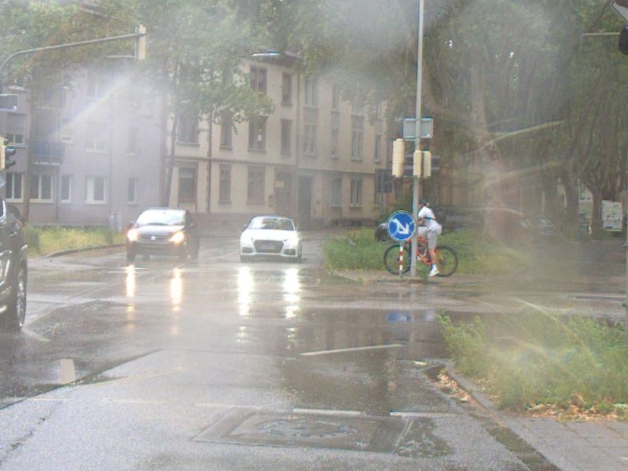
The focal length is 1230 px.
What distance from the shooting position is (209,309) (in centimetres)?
1613

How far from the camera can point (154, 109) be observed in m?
71.7

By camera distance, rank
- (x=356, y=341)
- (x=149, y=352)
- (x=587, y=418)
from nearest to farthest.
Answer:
(x=587, y=418) → (x=149, y=352) → (x=356, y=341)

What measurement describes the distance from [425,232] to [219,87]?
3863cm

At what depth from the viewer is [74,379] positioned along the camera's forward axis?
10.1 metres

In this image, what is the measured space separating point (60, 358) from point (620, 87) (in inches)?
232

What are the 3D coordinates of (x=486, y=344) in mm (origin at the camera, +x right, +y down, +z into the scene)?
(1539, 928, 11097)

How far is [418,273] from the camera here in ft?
98.3

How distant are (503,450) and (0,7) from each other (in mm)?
48077

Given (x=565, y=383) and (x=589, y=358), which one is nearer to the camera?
(x=565, y=383)

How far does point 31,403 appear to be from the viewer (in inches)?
353

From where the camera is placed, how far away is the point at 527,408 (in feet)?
30.6

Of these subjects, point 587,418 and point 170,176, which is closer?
point 587,418

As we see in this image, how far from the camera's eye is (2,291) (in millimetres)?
12861

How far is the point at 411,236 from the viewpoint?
27795mm

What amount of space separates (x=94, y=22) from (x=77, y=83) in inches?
404

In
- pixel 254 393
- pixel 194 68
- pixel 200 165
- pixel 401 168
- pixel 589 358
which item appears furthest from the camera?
pixel 200 165

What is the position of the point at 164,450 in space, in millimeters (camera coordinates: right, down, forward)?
(-909, 1238, 7425)

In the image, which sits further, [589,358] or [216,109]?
[216,109]

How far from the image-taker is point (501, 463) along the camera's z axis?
293 inches

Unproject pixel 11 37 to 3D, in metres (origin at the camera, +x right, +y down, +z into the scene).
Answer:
(-15.25, -9.46, 60.80)

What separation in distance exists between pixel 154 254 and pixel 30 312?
974 inches

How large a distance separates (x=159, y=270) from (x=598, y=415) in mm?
26316
